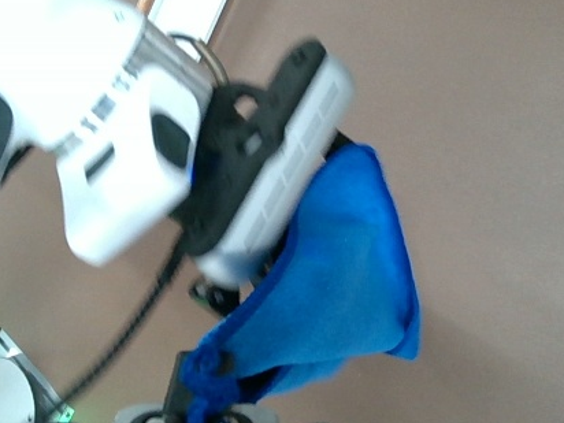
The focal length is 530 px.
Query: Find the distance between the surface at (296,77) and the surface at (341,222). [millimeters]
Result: 57 mm.
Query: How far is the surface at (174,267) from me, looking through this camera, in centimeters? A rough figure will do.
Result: 25 cm.
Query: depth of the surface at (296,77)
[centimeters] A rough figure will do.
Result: 19 cm.
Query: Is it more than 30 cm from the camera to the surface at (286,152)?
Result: Nope.
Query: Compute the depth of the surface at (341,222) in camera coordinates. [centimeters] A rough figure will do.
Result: 20 cm.
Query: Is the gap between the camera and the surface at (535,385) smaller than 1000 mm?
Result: Yep.
